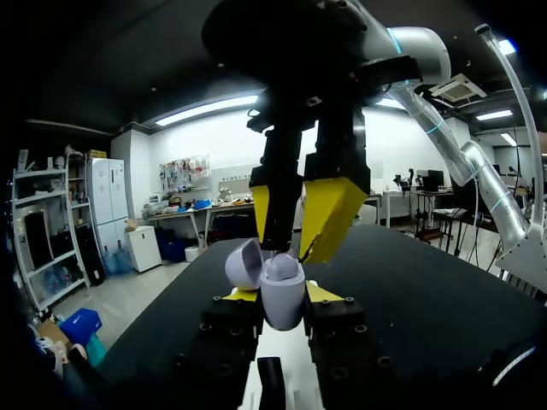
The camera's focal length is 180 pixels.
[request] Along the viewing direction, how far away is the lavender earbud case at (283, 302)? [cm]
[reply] roughly 8.2 centimetres
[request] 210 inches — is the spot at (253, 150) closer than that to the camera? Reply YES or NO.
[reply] YES
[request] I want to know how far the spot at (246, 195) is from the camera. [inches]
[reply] roughly 117.1 inches
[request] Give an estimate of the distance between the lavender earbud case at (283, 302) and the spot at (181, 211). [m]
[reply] roughly 3.052 metres
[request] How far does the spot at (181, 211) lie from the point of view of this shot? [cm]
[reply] roughly 260.8 centimetres
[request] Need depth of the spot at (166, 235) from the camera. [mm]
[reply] roughly 2573 millimetres
